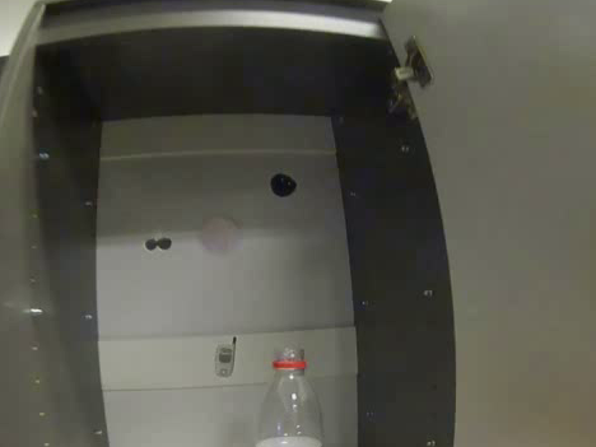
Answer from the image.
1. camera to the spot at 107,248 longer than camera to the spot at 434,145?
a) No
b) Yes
b
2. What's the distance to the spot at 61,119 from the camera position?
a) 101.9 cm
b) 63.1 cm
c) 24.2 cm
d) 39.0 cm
d
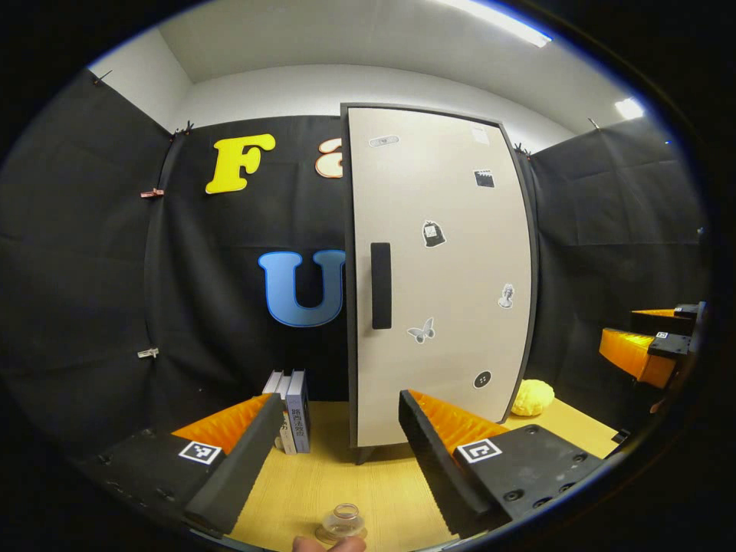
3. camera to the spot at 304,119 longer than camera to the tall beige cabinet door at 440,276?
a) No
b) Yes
b
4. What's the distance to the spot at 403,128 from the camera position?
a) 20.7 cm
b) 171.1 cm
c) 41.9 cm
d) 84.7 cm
c
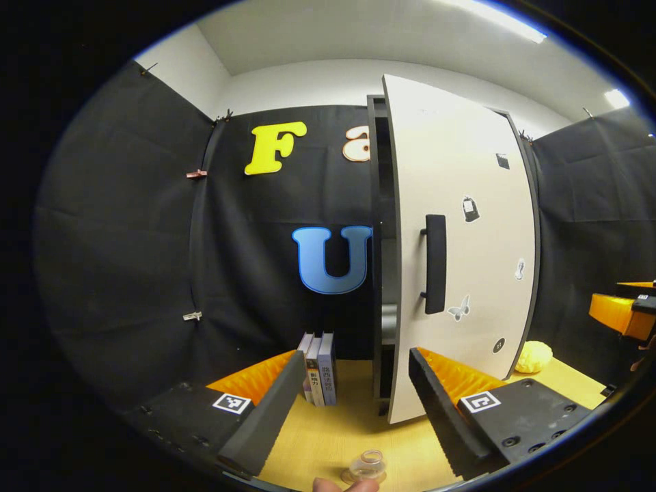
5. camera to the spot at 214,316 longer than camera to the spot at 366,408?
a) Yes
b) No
a
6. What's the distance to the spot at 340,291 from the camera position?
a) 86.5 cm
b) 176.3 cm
a
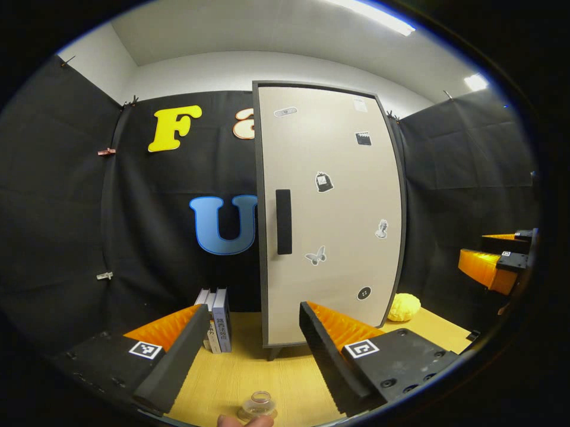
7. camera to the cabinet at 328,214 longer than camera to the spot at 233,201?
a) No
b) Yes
a
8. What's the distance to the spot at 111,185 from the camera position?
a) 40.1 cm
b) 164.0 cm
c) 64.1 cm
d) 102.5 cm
c
